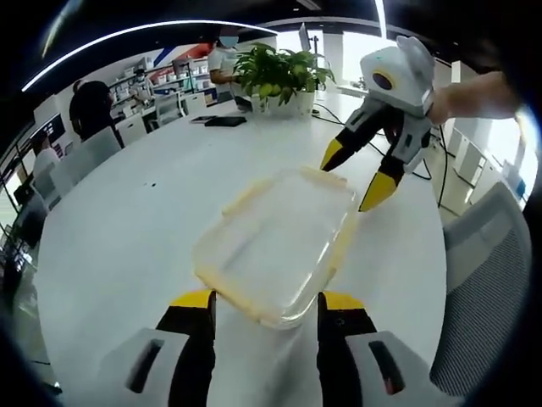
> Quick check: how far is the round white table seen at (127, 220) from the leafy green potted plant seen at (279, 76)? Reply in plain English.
The distance is about 64.5 cm.
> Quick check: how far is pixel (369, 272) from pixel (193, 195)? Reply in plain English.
The distance is about 31.1 cm.
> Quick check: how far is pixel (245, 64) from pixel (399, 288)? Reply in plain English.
The distance is about 79.7 cm.
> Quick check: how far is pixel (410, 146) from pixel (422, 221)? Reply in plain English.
The distance is about 19.5 cm.
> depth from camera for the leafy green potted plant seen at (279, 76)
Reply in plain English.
Somewhere near 51.9 cm.
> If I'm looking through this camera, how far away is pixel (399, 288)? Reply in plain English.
Roughly 16.5 cm.
